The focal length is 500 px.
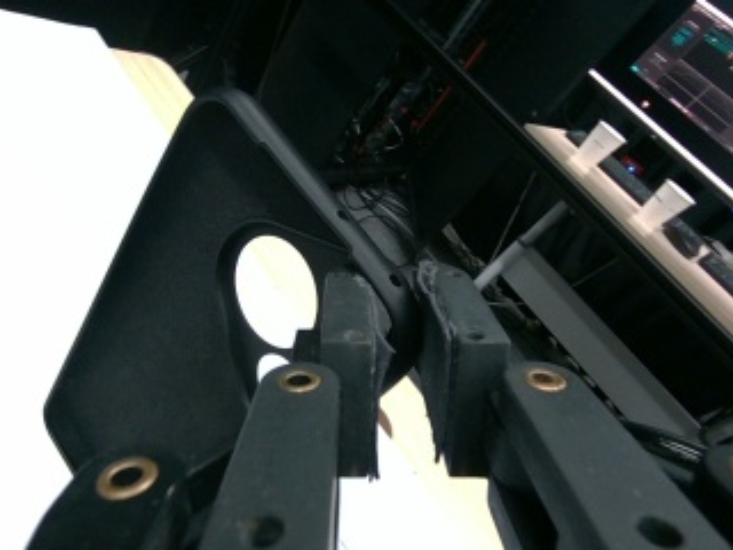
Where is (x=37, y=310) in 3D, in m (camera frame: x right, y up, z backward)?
(-0.217, -0.023, -0.320)

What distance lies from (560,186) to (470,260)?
1051 mm

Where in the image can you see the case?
[177, 299]

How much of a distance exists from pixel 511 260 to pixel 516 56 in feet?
2.183

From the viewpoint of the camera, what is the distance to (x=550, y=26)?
60.77 inches

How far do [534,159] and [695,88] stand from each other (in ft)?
2.071

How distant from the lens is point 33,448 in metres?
0.269

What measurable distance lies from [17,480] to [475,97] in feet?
3.314

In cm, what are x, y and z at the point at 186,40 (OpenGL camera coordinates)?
(-56.2, 73.3, -152.7)

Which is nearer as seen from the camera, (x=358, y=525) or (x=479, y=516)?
(x=358, y=525)

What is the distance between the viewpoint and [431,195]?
1.880 metres

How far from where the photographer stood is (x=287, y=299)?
480 mm

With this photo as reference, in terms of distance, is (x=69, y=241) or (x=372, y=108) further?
(x=372, y=108)

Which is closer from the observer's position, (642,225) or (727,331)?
(727,331)

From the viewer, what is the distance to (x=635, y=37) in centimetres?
133.4

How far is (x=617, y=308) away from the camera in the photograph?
176.4 centimetres

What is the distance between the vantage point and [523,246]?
5.285 feet

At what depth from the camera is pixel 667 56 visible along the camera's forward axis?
130.8cm
